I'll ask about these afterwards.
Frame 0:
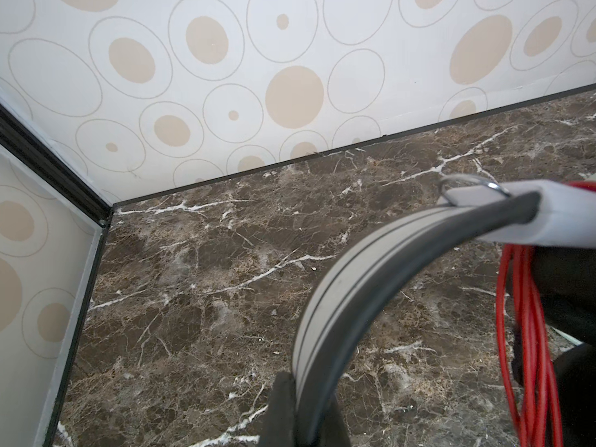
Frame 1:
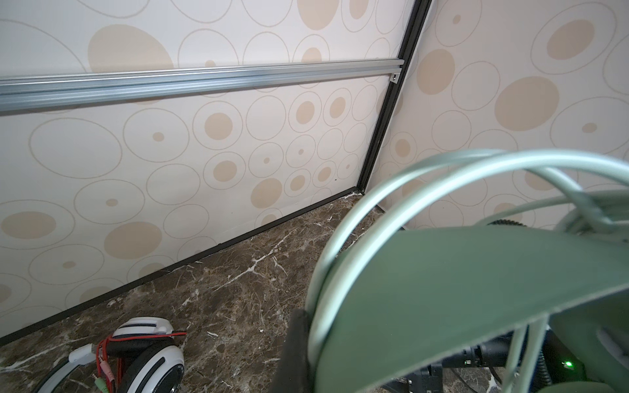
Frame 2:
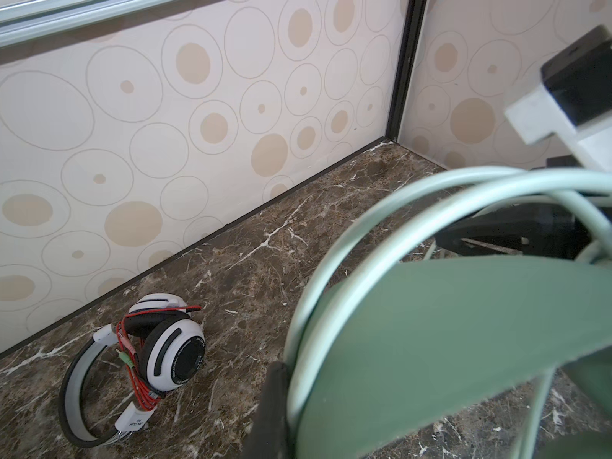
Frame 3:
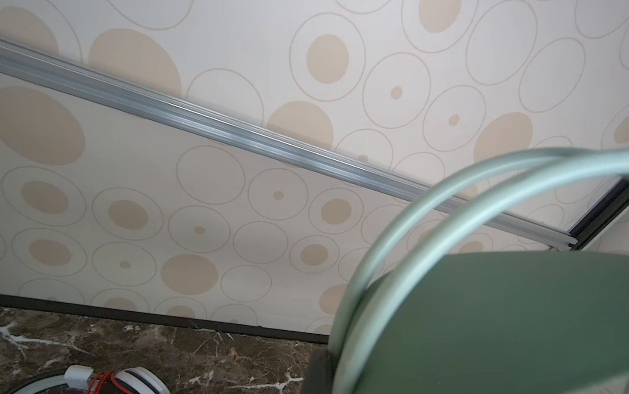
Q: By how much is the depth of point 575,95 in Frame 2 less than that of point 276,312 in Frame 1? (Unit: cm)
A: 38.8 centimetres.
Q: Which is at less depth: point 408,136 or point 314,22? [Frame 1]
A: Point 314,22.
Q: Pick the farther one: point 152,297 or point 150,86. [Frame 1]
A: Point 152,297.
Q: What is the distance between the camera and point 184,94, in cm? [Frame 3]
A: 40.8 centimetres.
